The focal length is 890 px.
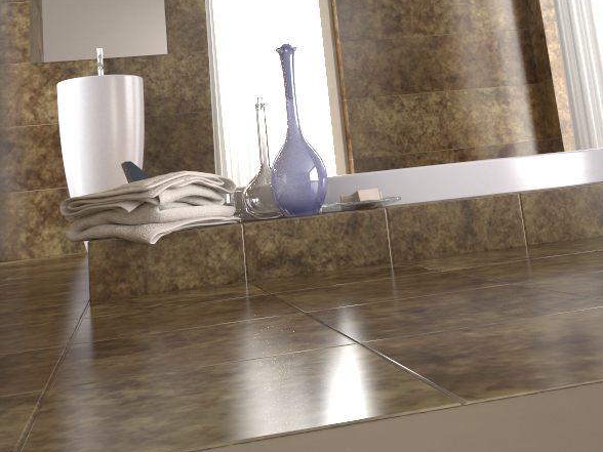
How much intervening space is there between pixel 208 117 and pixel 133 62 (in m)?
0.54

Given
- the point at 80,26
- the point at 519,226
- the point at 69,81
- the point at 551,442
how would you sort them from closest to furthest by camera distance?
the point at 551,442, the point at 519,226, the point at 69,81, the point at 80,26

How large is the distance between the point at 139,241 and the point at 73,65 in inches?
133

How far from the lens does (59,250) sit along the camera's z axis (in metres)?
5.09

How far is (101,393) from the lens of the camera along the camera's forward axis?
953 millimetres

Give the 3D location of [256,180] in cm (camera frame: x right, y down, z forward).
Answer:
(-11, -11, 224)

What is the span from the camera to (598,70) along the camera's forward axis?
474 centimetres

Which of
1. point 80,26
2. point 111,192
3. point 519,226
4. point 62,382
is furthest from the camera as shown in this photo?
point 80,26

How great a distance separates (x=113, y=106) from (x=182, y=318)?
338 cm

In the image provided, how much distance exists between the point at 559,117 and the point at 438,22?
0.94m

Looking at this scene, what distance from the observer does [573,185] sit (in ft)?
7.65

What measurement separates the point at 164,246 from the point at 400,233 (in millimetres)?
535

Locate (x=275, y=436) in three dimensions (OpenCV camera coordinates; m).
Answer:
(-0.02, 0.15, 0.71)

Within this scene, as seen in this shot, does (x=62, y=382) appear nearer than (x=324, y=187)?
Yes

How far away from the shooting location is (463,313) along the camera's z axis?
121 cm

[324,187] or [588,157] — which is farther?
[588,157]

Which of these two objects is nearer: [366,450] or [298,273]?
[366,450]

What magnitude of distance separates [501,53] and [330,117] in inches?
46.5

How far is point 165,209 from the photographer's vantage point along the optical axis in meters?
2.00

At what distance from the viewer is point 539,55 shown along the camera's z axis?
551 centimetres

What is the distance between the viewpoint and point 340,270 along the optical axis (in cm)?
207

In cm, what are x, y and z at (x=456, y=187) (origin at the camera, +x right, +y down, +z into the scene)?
(39, -10, 228)

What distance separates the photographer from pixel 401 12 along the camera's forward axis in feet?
17.8
